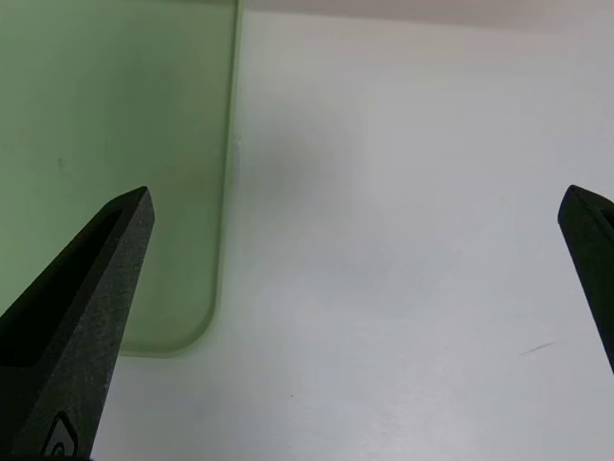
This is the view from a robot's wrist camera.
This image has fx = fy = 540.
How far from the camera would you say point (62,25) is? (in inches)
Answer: about 13.6 inches
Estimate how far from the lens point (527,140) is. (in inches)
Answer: about 13.6 inches
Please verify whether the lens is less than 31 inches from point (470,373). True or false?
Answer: true
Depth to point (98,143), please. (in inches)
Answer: about 13.3 inches
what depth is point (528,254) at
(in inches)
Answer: about 13.3 inches
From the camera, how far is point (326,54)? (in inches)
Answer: about 13.7 inches
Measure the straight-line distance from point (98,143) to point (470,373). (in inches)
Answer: about 10.8 inches
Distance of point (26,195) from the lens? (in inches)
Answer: about 13.2 inches
